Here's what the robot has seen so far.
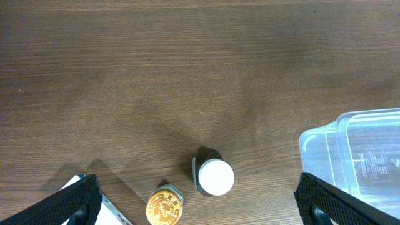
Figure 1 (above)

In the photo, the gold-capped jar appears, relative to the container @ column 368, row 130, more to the left.
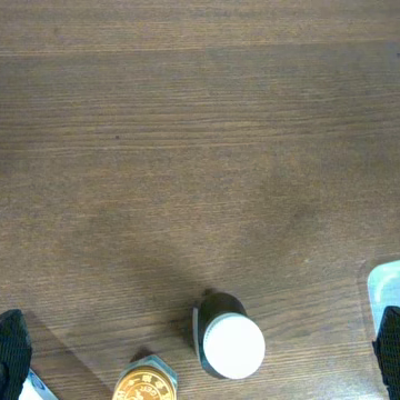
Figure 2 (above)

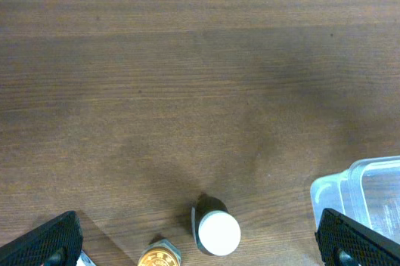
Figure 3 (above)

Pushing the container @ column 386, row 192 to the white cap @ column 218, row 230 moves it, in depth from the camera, closer
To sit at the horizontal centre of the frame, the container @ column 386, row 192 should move left.
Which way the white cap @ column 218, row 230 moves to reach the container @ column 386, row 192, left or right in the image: right.
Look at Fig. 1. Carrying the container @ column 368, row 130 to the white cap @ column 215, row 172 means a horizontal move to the left in the frame.
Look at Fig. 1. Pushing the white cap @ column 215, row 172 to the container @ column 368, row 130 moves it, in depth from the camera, farther
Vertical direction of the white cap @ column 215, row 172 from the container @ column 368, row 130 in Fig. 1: down
